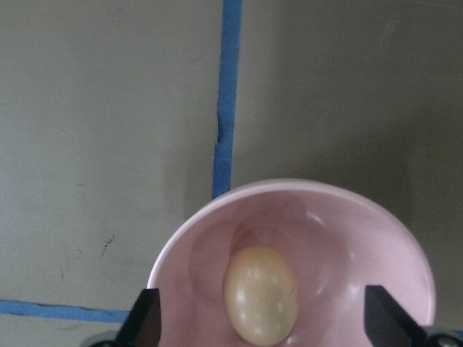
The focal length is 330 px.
side-to-side offset of the egg from fingertips Answer: Right by 0.3 centimeters
How deep is the egg relative to the fingertips, in the gripper's pointing direction? Answer: 2.0 centimeters
